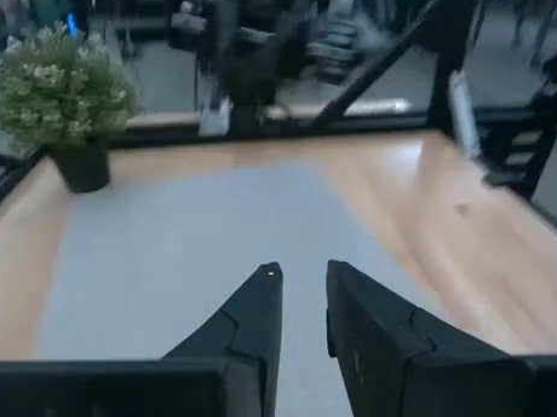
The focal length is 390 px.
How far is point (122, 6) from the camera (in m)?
1.103
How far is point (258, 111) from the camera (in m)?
0.704
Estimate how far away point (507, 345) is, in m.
0.325
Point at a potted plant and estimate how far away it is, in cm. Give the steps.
Pixel: (61, 97)
Edges: (30, 148), (105, 48)
Span in the image = sqrt((105 - 30)^2 + (148 - 48)^2) = 125 px
Actual span: about 15.8 cm
Depth = focal length * actual span / span in the image = 390 * 15.8 / 125 = 49.3 cm
